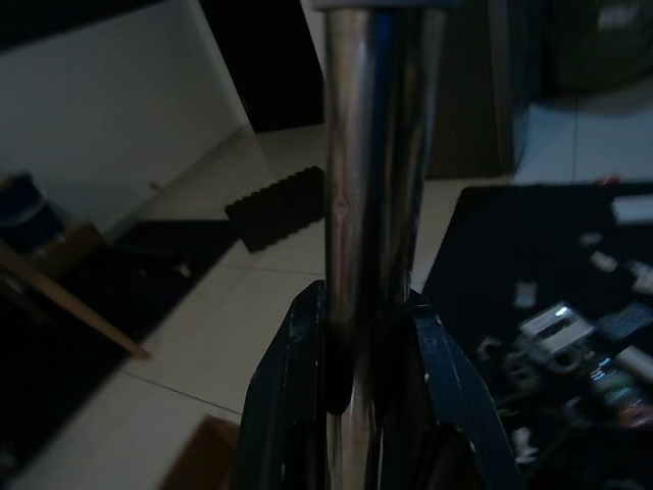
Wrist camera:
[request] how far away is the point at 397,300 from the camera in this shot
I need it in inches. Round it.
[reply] about 3 in
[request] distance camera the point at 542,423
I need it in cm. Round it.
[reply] about 81 cm
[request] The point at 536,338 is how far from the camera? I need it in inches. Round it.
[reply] about 37 in
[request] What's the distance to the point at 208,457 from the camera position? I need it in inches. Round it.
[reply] about 34 in
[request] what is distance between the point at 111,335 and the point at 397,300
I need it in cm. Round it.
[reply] about 138 cm
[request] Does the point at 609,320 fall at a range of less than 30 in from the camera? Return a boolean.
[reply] false
